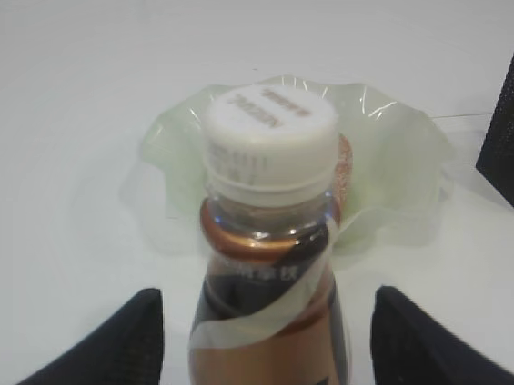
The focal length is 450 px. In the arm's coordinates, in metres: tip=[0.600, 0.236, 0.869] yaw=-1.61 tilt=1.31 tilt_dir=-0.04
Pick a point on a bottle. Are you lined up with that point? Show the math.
Bottle: at (268, 348)
Going straight down, the gripper lands at: (268, 319)
Error right in the image ≈ 0.001 m
Error up in the image ≈ -0.001 m
Image right, in the arm's axes = (cos(yaw), sin(yaw)) = (cos(-1.61), sin(-1.61)) = (-0.039, -0.999)
Image up, in the arm's axes = (-sin(yaw), cos(yaw)) = (0.999, -0.039)
Move = error right × image right + error up × image up = 0.001 × (-0.039, -0.999) + (-0.001) × (0.999, -0.039) = (-0.001, -0.001) m
New position = tip + move = (0.600, 0.236) + (-0.001, -0.001) = (0.599, 0.235) m
Length of the move = √((-0.001)² + (-0.001)²) = 0.001 m
Lined up (within 0.02 m)? 0.001 < 0.02, so yes
